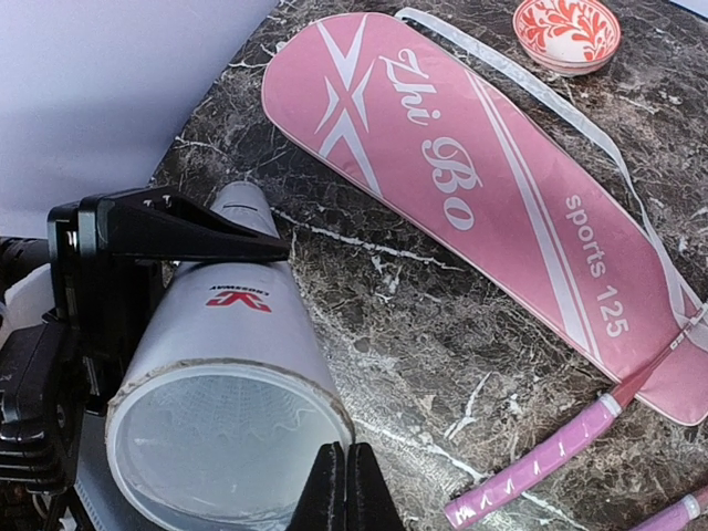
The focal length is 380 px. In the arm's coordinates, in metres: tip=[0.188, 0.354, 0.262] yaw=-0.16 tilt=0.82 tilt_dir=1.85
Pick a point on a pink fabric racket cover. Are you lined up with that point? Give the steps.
Pink fabric racket cover: pixel (360, 89)
Going straight down, the gripper lands at: (464, 395)
Error right in the picture ≈ -0.089 m
Error up in the picture ≈ 0.357 m
Picture right, in the arm's axes = (cos(yaw), sin(yaw)) = (cos(-0.16), sin(-0.16)) = (0.987, -0.159)
Picture up, in the arm's axes = (-sin(yaw), cos(yaw)) = (0.159, 0.987)
Move = error right * picture right + error up * picture up = -0.089 * (0.987, -0.159) + 0.357 * (0.159, 0.987) = (-0.031, 0.367) m
Goal = tip + move = (0.188, 0.354) + (-0.031, 0.367) = (0.157, 0.721) m
Length of the move = sqrt((-0.031)^2 + 0.367^2) = 0.368 m
Lined up (within 0.02 m)? 0.368 >= 0.02, so no
